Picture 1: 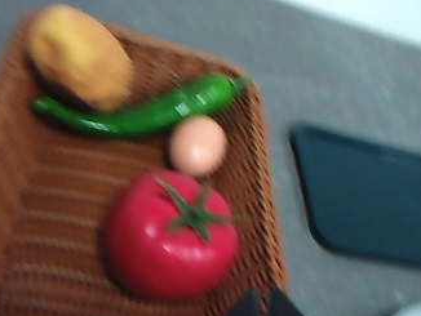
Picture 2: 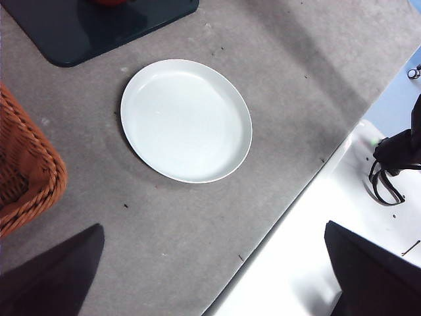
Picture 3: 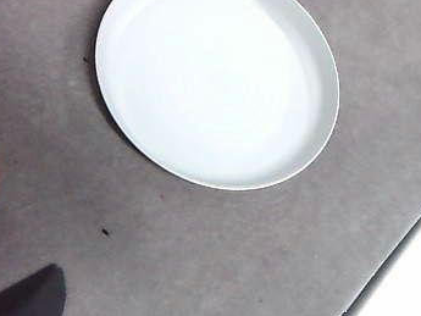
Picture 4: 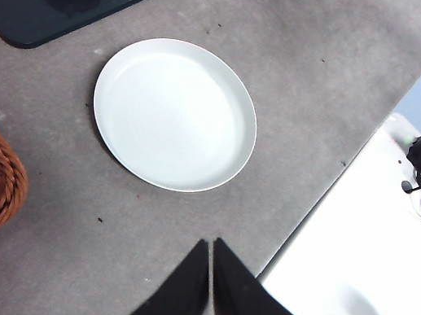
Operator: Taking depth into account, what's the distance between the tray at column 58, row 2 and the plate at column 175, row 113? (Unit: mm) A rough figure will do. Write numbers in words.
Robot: one hundred seventy-seven millimetres
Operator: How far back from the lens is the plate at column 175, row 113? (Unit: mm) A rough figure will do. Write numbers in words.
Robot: four hundred twenty-five millimetres
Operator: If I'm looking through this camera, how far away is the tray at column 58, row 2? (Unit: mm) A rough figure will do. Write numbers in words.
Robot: four hundred fifteen millimetres
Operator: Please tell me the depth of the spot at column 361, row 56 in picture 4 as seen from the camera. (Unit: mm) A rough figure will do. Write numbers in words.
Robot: five hundred ninety-two millimetres
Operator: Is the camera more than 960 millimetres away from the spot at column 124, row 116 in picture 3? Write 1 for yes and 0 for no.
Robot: 0
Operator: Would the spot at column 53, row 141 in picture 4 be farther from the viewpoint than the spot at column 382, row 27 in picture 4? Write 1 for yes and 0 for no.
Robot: 0
